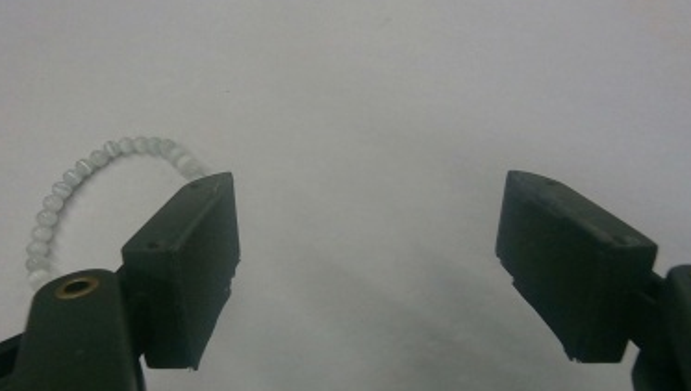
Is the spot at (226, 310) nearer to the point the photo was taken from than the spot at (76, 50)? -> yes
which one closer to camera, the spot at (6, 141) or the spot at (0, 284)? -> the spot at (0, 284)
The spot at (239, 162) is less than 12 cm from camera, true? -> no
I want to know how far the spot at (523, 67) is from the camera. Give it in cm. Round it. -> 18 cm
